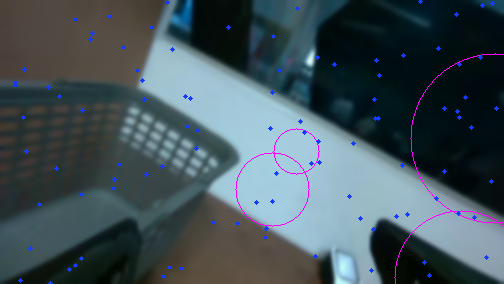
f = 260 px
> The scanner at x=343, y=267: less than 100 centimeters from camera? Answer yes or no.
yes
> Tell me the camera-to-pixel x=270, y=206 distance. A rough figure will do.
Maybe 78 centimeters.
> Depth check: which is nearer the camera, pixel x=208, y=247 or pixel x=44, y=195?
Pixel x=44, y=195 is closest.
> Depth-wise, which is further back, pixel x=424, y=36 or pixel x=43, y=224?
Pixel x=424, y=36 is deeper.
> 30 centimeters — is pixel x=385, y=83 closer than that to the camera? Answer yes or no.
no
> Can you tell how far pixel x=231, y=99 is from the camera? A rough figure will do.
It's roughly 71 centimeters from the lens.
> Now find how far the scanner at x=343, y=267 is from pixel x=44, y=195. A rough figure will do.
Estimated: 64 centimeters.
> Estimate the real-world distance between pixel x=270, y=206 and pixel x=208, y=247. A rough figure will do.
Around 24 centimeters, point to point.
